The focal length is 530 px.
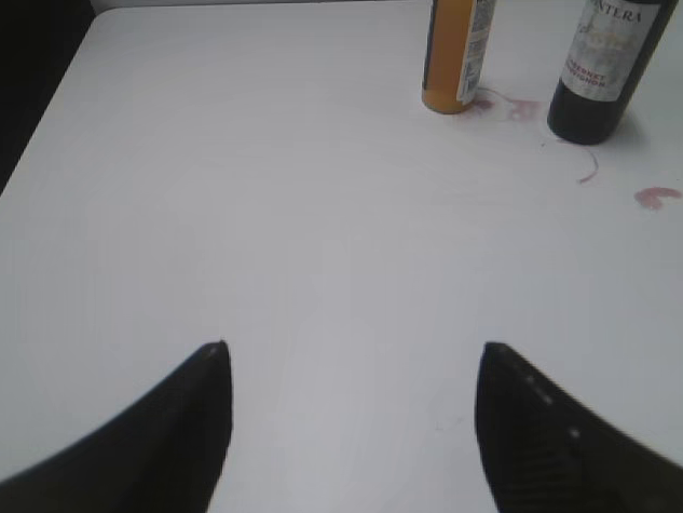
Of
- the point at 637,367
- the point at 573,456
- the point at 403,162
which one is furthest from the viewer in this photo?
the point at 403,162

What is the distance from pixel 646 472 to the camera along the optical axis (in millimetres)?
72

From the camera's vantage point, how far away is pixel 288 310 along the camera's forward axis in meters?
0.37

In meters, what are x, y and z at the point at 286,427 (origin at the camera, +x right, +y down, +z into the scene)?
(-0.033, 0.103, 0.326)

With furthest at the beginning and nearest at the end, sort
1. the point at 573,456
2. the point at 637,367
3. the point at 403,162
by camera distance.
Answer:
1. the point at 403,162
2. the point at 637,367
3. the point at 573,456

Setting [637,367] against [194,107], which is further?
[194,107]

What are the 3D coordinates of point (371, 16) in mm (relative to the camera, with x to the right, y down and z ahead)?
(35, -275, 603)

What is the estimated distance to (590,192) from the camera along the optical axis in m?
0.43

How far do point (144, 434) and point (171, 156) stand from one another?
16.83 inches

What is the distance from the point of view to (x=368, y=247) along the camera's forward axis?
15.95 inches

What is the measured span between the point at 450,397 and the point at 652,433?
11.7cm

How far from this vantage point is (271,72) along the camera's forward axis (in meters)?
0.54

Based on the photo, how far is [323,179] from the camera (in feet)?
1.48

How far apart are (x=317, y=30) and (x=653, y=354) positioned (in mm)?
460

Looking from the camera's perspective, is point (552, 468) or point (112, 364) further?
point (112, 364)

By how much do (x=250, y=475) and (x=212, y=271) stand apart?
5.92 inches

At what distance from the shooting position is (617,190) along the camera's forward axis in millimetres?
431

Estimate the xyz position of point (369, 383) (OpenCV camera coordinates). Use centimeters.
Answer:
(1.8, 8.1, 34.0)

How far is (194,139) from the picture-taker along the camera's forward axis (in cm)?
48.6

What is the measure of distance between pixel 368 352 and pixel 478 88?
12.04 inches

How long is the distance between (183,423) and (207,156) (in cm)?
41.1

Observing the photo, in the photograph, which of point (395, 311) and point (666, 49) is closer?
point (395, 311)

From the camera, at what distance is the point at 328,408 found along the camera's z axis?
33.2 centimetres
